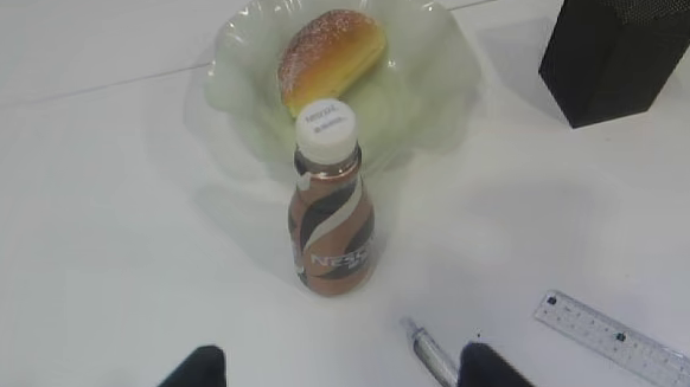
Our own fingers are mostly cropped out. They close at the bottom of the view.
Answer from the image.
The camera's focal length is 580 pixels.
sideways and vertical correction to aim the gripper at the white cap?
0.6 centimetres to the left, then 1.8 centimetres up
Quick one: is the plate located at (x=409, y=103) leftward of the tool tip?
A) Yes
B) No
B
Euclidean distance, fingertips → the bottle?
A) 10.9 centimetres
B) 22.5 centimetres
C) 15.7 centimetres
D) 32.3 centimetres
B
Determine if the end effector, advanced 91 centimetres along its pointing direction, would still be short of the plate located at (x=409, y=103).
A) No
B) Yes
A
